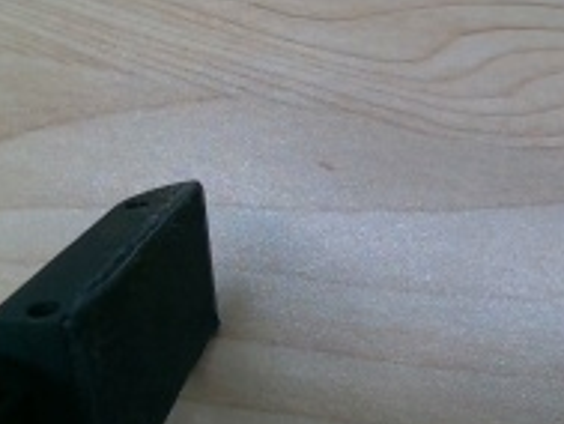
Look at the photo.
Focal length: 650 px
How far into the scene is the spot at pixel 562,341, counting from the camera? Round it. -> Estimated at 9 centimeters.
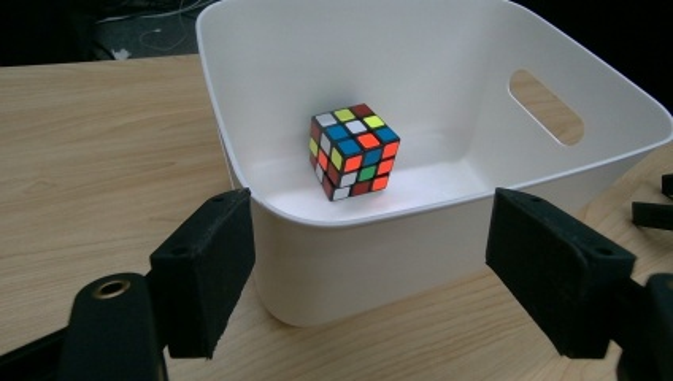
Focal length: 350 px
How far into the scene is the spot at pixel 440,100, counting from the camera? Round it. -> Estimated at 35 centimeters.
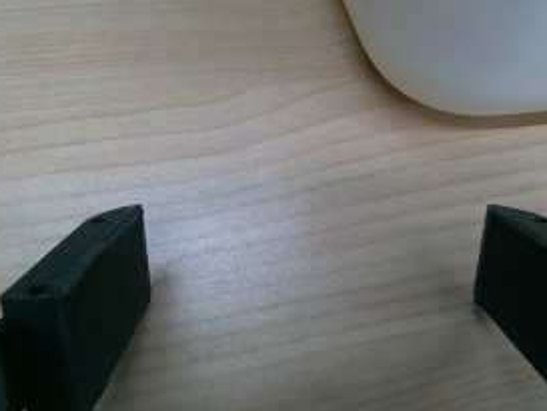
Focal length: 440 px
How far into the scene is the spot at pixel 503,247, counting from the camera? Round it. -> Estimated at 8 centimeters.
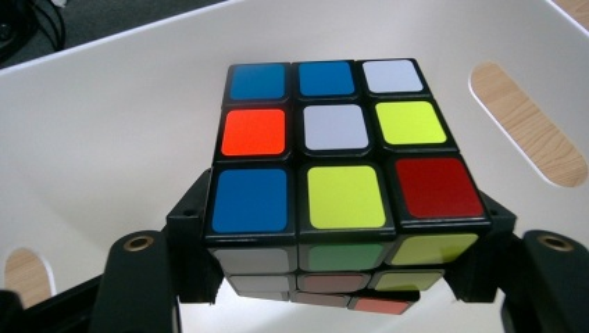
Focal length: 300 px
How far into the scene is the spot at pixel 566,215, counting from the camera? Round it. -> Estimated at 16 centimeters.
